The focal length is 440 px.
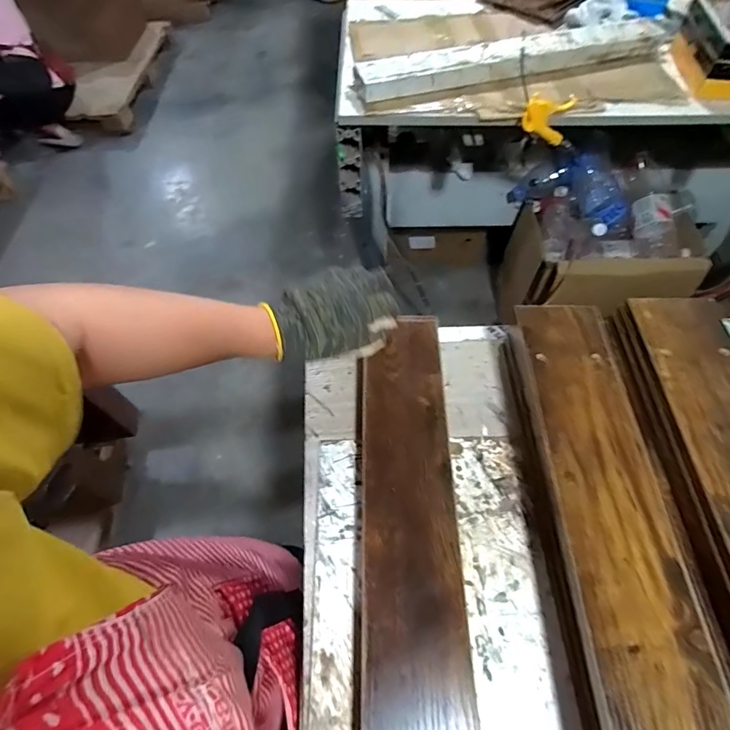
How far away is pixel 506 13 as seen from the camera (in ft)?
3.512

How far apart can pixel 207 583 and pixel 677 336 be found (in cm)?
50.4

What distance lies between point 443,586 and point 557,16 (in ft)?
4.248

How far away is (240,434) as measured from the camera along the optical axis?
1.479 metres

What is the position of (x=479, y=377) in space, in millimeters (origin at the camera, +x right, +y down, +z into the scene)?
(136, 14, 521)

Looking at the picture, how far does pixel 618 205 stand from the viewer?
1.206 meters

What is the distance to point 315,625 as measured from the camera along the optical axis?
384mm

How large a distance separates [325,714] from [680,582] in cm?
29.7

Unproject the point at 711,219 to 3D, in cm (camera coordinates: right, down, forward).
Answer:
(118.1, -49.5, 148.8)

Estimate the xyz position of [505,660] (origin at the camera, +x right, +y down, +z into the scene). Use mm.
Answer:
(119, 250, 370)

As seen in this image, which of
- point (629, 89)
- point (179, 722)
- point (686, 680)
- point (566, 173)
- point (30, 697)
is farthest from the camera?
point (566, 173)

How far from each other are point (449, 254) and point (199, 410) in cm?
118.4

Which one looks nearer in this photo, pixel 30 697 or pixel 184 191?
pixel 30 697

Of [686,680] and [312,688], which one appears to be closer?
[686,680]

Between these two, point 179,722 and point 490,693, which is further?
point 490,693

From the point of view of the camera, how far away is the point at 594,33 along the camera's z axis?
0.930m

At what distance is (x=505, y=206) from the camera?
1.466m

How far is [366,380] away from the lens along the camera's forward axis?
18.38 inches

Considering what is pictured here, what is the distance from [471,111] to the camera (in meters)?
0.874

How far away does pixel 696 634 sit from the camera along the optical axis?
1.036ft

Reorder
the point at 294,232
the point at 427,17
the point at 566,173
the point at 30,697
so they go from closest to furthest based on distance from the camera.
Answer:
the point at 30,697, the point at 427,17, the point at 566,173, the point at 294,232

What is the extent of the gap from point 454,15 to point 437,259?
90.4cm

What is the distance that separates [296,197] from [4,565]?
232.7 cm
